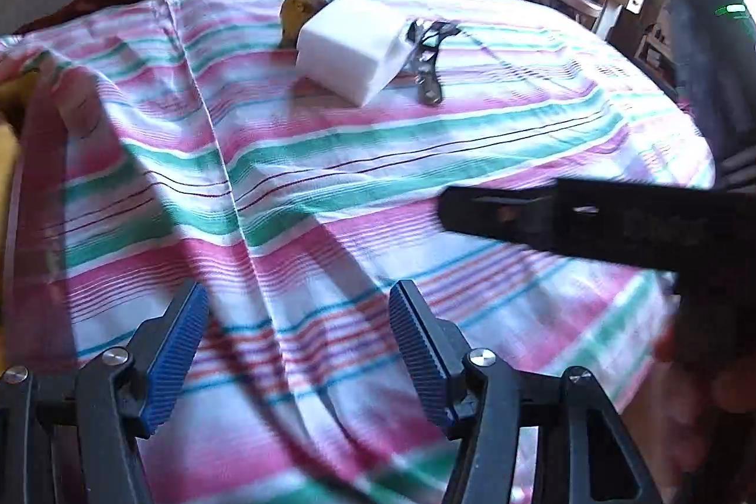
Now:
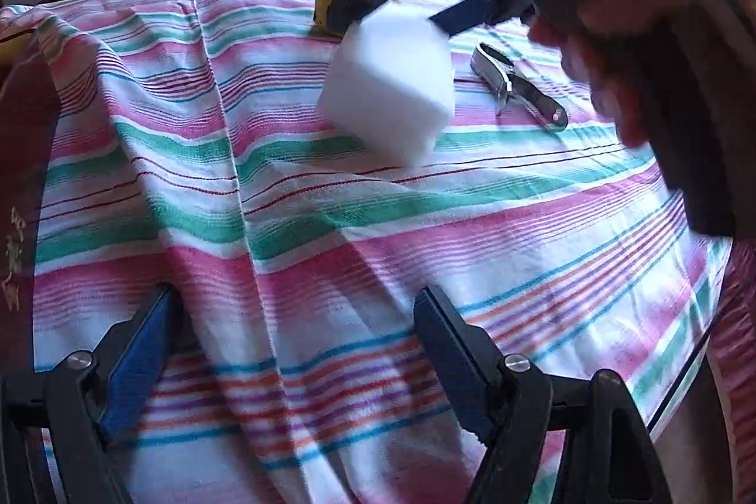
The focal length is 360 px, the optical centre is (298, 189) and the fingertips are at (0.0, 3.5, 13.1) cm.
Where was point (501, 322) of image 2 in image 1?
[454, 282]
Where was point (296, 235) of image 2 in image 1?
[280, 223]
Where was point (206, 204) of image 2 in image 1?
[206, 205]
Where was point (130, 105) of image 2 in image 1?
[134, 128]
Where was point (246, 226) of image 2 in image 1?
[239, 220]
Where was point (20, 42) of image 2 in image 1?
[28, 81]
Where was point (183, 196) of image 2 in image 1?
[188, 200]
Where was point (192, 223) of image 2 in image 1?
[197, 220]
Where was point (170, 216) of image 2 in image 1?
[180, 216]
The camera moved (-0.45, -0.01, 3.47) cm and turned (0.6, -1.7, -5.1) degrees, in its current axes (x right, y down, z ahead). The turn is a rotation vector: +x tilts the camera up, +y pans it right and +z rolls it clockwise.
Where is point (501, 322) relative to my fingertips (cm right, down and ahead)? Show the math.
Same point in image 1: (454, 282)
Lens distortion: too large to triangulate
Depth ≈ 11.7 cm
Right of the camera ≈ 7.9 cm
Down from the camera ≈ 5.2 cm
Offset = (right, down, depth) − fingertips = (7.9, 5.2, 11.7) − (0.0, 3.5, 13.1) = (7.9, 1.7, -1.4) cm
Between the fingers? no
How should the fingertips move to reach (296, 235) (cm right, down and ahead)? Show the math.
Same point in image 1: (280, 223)
Lens distortion: small
Corrected for the turn = (280, 223) rotated by (-0.6, 1.7, 5.1) degrees = (288, 226)
Parallax in y = 226 − 235 = -9 px, too small to triangulate
Depth ≈ 14.0 cm
Right of the camera = (x − centre x) × depth / focal length = (296 − 298) × 14.0 / 360 = -0.1 cm
Down from the camera = (y − centre y) × depth / focal length = (235 − 189) × 14.0 / 360 = 1.8 cm
Offset = (right, down, depth) − fingertips = (-0.1, 1.8, 14.0) − (0.0, 3.5, 13.1) = (-0.1, -1.7, 0.9) cm
Between the fingers? maybe
